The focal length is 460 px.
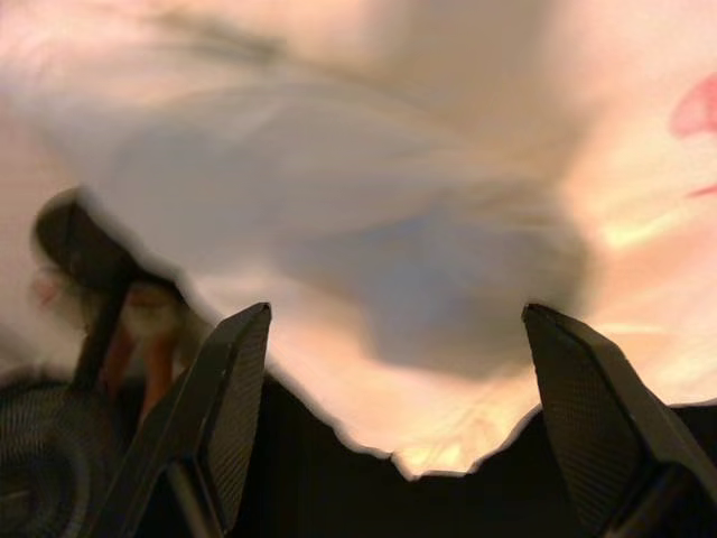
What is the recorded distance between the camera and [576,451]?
8.3 cm

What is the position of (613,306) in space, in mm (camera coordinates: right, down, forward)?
(63, 10, 111)

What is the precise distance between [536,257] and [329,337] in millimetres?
65

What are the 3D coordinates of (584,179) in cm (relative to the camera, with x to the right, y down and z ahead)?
(5.2, -1.9, 10.3)

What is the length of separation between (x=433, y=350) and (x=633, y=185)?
0.207ft

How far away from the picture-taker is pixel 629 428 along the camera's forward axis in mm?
70

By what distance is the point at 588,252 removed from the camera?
0.331 ft

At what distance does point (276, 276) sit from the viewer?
0.133 m

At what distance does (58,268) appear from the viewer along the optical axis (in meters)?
0.798

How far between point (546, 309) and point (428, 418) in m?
0.062

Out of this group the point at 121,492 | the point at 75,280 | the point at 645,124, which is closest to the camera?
the point at 121,492

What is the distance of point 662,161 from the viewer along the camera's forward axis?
0.332ft

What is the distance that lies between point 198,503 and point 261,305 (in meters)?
0.046

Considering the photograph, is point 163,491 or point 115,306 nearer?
point 163,491

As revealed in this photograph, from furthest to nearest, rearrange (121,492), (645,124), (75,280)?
1. (75,280)
2. (645,124)
3. (121,492)

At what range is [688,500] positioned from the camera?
6.4 centimetres

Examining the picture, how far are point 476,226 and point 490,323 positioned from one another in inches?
1.05

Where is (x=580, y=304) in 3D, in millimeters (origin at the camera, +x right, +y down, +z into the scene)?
(53, 9, 106)

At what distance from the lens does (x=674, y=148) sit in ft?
0.329

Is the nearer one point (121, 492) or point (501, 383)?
point (121, 492)

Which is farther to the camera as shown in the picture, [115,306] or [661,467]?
[115,306]

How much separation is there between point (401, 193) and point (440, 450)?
3.60 inches

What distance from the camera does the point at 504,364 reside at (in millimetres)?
120
